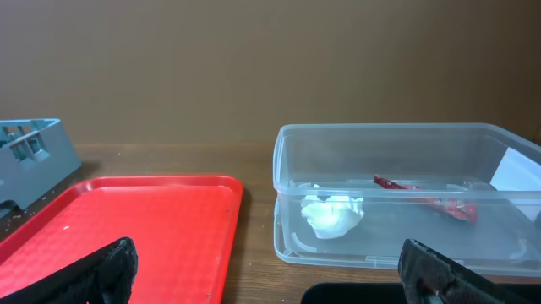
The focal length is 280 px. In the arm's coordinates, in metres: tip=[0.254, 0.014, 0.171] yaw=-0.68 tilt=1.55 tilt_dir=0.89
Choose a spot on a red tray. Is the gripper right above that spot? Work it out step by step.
Red tray: pixel (127, 220)
Spot straight below the gripper: below the picture
Gap right in the picture ≈ -0.215 m
Gap up in the picture ≈ 0.243 m
Picture right, in the arm's axes = (cos(yaw), sin(yaw)) = (cos(-0.68), sin(-0.68)) = (0.778, -0.629)
Picture up, in the arm's axes = (-sin(yaw), cos(yaw)) = (0.629, 0.778)
Move = gap right · picture right + gap up · picture up = -0.215 · (0.778, -0.629) + 0.243 · (0.629, 0.778) = (-0.014, 0.324) m
Target = tip + move = (0.254, 0.014) + (-0.014, 0.324) = (0.240, 0.338) m
Length of the move = √((-0.014)² + 0.324²) = 0.324 m
Lined up (within 0.02 m)? 0.324 ≥ 0.02, so no
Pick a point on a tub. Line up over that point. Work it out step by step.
Tub: pixel (406, 134)
Spot straight below the gripper: below the picture
Gap right in the picture ≈ 0.207 m
Gap up in the picture ≈ 0.320 m
Picture right, in the arm's axes = (cos(yaw), sin(yaw)) = (cos(-0.68), sin(-0.68)) = (0.778, -0.629)
Picture up, in the arm's axes = (-sin(yaw), cos(yaw)) = (0.629, 0.778)
Move = gap right · picture right + gap up · picture up = 0.207 · (0.778, -0.629) + 0.320 · (0.629, 0.778) = (0.362, 0.119) m
Target = tip + move = (0.254, 0.014) + (0.362, 0.119) = (0.616, 0.133) m
Length of the move = √(0.362² + 0.119²) = 0.381 m
Lined up to begin with (within 0.02 m)? 0.381 ≥ 0.02, so no
